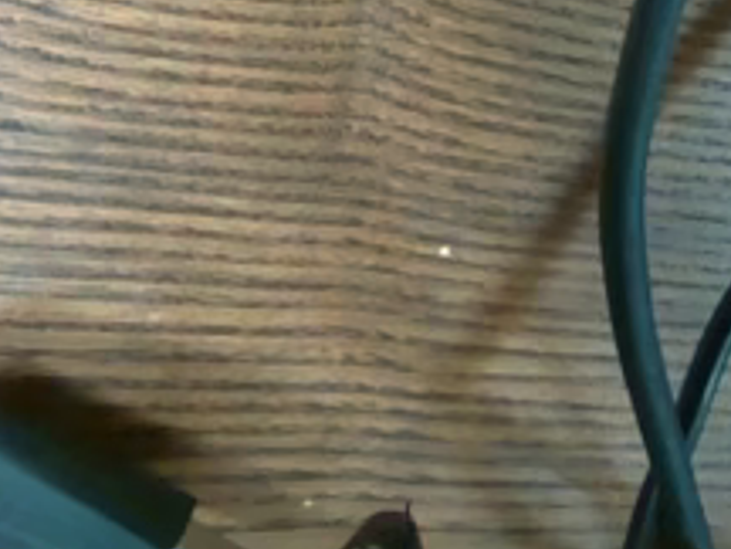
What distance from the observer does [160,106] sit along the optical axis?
0.112 metres

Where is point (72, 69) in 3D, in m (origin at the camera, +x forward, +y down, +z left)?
(0.110, -0.020, 0.028)

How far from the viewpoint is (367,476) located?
130mm

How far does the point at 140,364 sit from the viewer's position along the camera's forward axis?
0.398ft

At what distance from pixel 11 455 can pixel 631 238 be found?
0.217 feet

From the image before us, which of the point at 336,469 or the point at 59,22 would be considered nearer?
the point at 59,22

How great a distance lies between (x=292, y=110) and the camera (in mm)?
114

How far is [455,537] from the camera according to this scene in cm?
13.5

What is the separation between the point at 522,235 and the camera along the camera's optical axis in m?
0.123

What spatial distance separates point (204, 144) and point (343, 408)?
3.4cm

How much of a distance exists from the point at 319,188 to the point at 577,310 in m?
0.034

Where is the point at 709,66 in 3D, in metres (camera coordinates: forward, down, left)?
(0.120, -0.024, -0.039)

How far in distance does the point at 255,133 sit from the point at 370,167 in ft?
0.041

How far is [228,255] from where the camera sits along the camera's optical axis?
4.67 inches

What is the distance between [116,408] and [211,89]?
0.035m

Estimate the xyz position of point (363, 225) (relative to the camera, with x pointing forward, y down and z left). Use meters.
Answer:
(0.120, -0.005, 0.000)

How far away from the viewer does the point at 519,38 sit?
0.115 metres

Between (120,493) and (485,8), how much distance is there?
0.060 metres

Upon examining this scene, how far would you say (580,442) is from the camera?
134 millimetres
